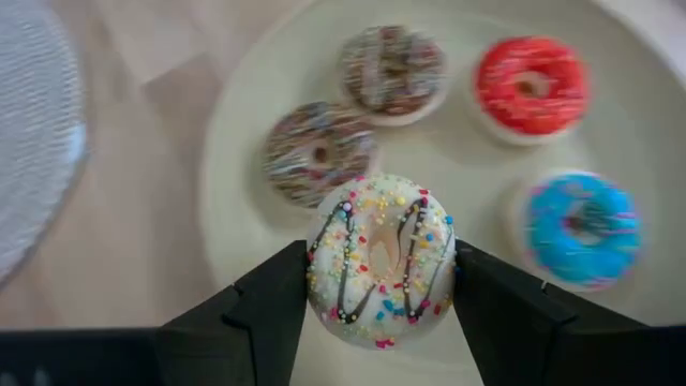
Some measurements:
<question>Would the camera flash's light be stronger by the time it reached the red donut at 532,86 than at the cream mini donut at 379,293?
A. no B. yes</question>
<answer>A</answer>
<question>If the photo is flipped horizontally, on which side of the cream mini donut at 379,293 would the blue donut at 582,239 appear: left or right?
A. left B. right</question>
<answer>A</answer>
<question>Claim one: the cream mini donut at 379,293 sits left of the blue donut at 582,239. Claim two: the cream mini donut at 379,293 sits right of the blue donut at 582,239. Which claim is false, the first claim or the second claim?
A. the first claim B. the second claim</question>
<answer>B</answer>
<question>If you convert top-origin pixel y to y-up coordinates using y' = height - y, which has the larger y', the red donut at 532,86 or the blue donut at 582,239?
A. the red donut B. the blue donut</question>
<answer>A</answer>
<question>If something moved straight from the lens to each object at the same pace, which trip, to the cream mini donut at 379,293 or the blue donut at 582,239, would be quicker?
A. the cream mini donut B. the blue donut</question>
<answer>A</answer>
